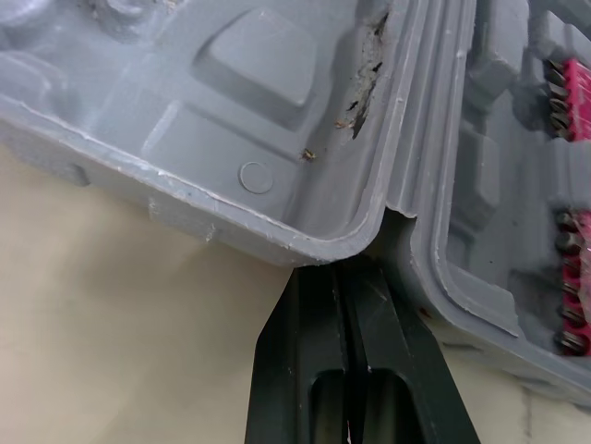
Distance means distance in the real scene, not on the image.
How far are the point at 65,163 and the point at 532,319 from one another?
120 mm

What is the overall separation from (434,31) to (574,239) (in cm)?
7.4

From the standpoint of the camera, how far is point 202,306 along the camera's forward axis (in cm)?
7.3

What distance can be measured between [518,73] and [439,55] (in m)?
0.044

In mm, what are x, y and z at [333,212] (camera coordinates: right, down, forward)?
(8, -3, 77)

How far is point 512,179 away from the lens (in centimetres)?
11.2

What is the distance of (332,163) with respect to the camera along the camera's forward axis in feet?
0.293

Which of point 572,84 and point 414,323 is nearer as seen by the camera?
point 414,323

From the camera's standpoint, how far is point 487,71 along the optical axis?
0.116 meters

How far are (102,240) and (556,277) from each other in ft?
0.405

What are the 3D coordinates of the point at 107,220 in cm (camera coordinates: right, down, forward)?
(-3.8, -0.1, 7.2)

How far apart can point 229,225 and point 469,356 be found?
2.61 inches

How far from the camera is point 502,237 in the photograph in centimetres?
10.4

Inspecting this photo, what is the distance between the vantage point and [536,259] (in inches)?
4.18

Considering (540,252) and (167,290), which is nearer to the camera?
(167,290)

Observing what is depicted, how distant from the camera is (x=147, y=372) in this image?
70mm

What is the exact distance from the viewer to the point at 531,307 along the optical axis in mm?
102

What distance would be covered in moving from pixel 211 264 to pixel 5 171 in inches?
1.65

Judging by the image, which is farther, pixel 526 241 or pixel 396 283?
pixel 526 241

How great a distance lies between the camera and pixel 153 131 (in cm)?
7.8

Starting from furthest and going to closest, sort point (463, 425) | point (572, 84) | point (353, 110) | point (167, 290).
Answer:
point (572, 84) → point (353, 110) → point (167, 290) → point (463, 425)

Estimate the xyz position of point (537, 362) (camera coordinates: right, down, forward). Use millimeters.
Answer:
(51, 29, 76)

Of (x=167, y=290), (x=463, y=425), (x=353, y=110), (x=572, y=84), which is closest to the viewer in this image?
(x=463, y=425)
